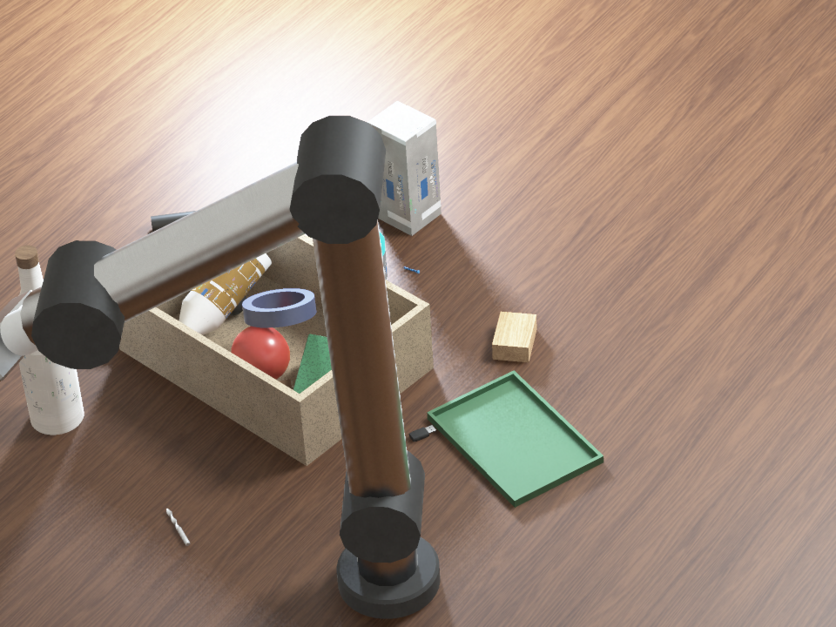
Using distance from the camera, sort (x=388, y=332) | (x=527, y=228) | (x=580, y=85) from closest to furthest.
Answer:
(x=388, y=332), (x=527, y=228), (x=580, y=85)

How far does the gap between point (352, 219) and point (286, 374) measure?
816 millimetres

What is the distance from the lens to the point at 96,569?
11.608ft

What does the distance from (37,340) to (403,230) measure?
1094mm

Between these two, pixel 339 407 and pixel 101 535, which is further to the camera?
pixel 101 535

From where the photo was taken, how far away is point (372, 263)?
3104 millimetres

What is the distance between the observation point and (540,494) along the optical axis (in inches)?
141.80

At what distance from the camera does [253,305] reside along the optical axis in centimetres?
377.4

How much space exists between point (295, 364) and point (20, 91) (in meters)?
0.844

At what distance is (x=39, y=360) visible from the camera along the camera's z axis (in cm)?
364.8

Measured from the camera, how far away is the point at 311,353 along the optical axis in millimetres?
3745

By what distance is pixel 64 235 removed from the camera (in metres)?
4.077

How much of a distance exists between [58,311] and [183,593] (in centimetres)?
62.2

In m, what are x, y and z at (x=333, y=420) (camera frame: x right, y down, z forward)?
(-0.116, 0.147, 3.670)

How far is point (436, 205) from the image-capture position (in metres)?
4.050

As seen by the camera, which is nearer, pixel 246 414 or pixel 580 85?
pixel 246 414

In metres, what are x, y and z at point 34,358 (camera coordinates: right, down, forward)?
(-0.525, 0.061, 3.647)

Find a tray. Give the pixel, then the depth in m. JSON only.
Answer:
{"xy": [515, 438], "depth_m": 3.684}
